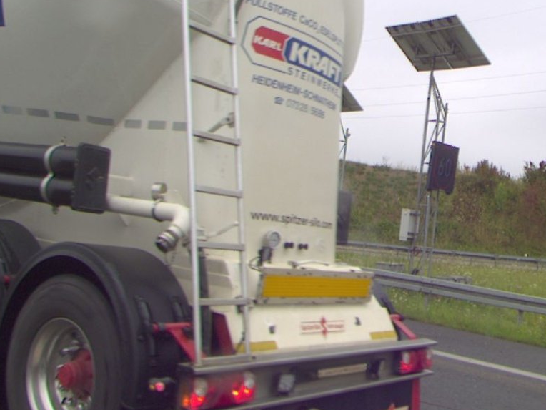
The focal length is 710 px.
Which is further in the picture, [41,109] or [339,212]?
[41,109]

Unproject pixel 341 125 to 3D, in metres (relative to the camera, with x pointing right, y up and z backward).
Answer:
(0.42, 0.45, -4.22)

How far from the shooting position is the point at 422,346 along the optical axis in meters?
4.39

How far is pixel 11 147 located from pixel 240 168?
173 cm

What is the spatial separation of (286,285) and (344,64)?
1355mm

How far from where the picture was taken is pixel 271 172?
3.96 m

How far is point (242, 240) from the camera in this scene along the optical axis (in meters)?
3.41

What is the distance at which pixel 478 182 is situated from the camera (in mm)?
47169

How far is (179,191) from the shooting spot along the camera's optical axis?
14.1 ft

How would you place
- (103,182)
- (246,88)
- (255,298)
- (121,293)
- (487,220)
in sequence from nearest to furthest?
1. (255,298)
2. (246,88)
3. (121,293)
4. (103,182)
5. (487,220)

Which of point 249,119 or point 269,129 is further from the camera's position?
point 269,129

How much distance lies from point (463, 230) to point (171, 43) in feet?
134

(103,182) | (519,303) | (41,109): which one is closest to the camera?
(103,182)

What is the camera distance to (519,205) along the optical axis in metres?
45.6

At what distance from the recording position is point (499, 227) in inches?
1690

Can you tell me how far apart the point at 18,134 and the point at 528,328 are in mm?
9971

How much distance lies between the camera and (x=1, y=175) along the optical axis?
4.74 metres

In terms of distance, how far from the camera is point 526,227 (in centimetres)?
4276

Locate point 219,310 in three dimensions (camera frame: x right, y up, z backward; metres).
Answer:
(-0.25, -0.51, -3.63)

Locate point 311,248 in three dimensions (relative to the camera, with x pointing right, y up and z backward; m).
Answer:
(0.23, -0.24, -4.02)

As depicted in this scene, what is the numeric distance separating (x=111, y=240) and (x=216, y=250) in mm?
933

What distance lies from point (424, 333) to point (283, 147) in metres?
1.54

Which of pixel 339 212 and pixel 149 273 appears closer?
pixel 149 273
